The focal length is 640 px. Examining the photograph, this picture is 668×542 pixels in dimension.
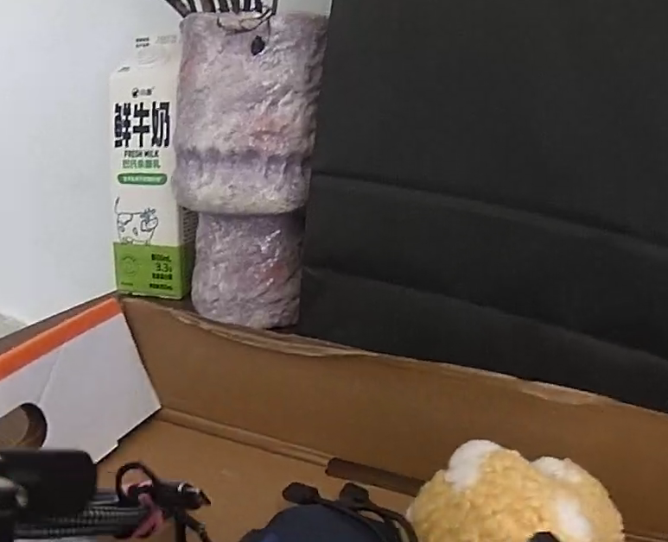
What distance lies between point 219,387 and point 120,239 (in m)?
0.278

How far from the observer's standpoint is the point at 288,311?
0.501m

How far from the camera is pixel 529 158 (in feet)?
1.148

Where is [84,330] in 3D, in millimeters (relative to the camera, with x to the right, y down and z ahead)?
(-133, 27, 324)

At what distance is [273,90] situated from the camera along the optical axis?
0.437 meters

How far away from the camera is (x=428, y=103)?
379 mm

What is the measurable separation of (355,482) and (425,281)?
5.63 inches

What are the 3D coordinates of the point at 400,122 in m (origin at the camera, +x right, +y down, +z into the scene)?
(0.039, -0.092, 0.390)

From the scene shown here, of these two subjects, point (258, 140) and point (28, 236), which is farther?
point (28, 236)

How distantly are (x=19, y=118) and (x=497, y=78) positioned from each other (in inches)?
27.55

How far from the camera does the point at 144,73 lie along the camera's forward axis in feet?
1.695

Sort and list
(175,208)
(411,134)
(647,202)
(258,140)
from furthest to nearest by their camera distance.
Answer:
(175,208) → (258,140) → (411,134) → (647,202)

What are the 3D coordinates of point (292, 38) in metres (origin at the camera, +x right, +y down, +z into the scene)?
(-0.031, -0.164, 0.431)

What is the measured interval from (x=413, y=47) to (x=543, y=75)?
0.083 metres

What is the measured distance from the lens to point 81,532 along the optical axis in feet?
0.660

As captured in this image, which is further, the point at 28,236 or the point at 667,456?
the point at 28,236

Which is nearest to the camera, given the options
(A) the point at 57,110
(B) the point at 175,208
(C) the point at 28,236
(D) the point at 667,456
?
(D) the point at 667,456

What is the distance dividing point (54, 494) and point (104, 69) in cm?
64.1

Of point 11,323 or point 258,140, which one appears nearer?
point 258,140

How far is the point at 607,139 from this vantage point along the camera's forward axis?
32.1 centimetres

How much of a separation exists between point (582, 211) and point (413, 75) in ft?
0.429

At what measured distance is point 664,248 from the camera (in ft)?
1.020

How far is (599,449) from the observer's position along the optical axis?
259 millimetres
